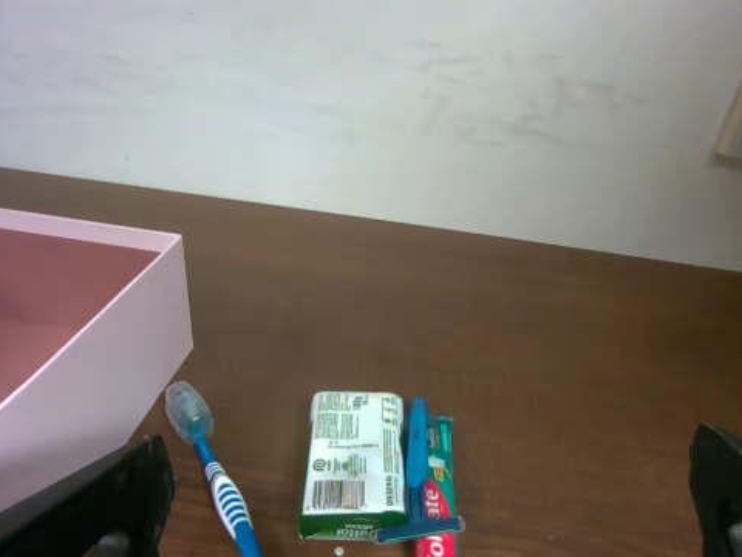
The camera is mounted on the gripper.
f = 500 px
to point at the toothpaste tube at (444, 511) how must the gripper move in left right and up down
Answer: Right by 1 inch, then down by 6 inches.
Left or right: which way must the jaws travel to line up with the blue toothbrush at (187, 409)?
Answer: Left.
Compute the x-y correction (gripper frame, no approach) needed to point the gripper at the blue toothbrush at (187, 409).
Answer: Shift 5 inches left and 5 inches down.
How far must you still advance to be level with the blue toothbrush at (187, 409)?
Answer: 6 inches.
